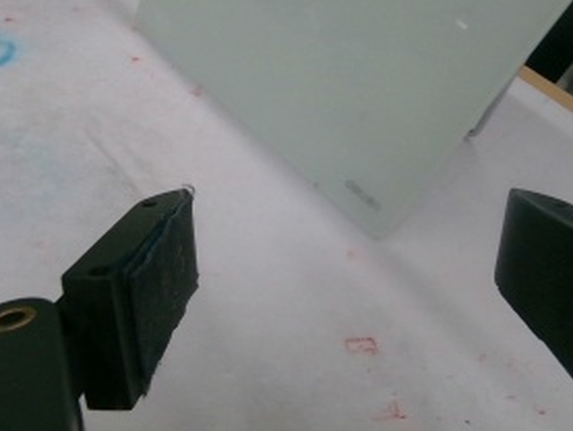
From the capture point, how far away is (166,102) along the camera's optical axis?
0.823ft

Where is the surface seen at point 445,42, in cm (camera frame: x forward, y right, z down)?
(19.1, 7.0, -7.6)

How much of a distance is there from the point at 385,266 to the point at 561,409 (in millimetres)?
95

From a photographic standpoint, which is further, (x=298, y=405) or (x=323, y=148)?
(x=323, y=148)

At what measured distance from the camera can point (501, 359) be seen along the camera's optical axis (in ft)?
0.642

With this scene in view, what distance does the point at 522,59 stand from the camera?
0.176m

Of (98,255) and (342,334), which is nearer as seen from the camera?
(98,255)

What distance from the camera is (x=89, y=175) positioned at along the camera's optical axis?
205 mm

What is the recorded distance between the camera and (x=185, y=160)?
0.225 meters

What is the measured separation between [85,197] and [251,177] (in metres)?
0.077

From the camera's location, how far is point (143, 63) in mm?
270

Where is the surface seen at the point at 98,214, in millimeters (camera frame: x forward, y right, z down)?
(192, -78, -1)

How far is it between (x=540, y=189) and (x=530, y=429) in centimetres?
17.5

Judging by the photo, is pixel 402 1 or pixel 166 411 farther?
pixel 402 1

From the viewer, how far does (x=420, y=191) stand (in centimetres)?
20.7

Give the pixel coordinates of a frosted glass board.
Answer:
(360, 71)

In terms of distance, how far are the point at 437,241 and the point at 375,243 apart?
0.038 meters

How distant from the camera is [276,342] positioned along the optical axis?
17.5cm
